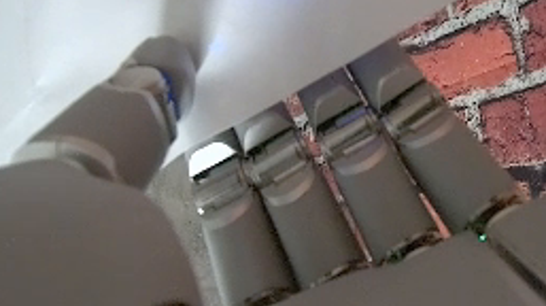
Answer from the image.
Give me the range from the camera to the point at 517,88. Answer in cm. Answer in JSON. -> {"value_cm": 39.0}
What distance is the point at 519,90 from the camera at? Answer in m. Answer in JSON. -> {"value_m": 0.389}
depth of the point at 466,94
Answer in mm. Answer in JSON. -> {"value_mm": 437}
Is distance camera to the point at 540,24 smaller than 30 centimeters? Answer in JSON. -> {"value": false}
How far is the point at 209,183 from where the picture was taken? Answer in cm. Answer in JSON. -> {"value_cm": 13.0}
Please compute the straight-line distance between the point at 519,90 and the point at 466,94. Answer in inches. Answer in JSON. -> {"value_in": 2.2}
